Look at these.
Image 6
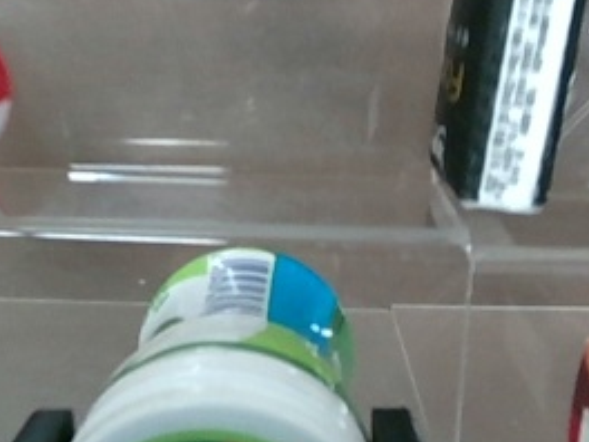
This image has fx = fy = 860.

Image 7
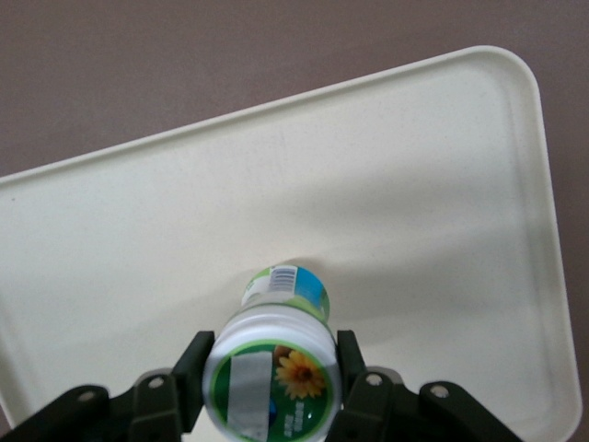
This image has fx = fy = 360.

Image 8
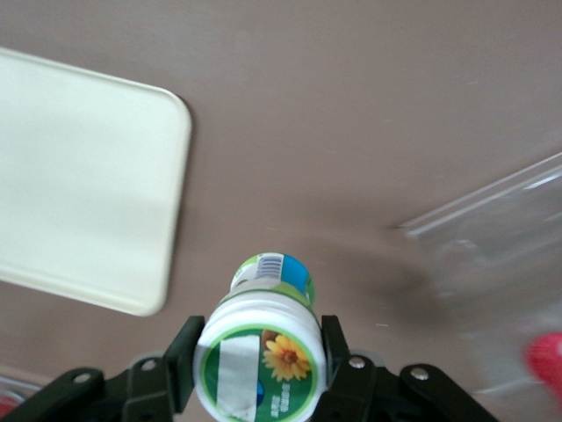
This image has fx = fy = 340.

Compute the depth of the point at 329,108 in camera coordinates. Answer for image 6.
around 37.1 cm

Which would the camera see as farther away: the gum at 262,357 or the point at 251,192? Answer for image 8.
the point at 251,192

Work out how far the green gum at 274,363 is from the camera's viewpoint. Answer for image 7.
around 12.5 cm

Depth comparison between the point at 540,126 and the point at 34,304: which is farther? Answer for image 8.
the point at 34,304

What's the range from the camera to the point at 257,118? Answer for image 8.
around 35.3 cm

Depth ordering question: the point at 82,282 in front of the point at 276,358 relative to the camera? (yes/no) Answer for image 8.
no

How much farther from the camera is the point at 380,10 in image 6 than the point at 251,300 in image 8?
22.0 cm

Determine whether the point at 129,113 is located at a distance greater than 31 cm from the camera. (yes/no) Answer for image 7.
no

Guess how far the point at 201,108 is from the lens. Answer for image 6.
around 37.0 cm

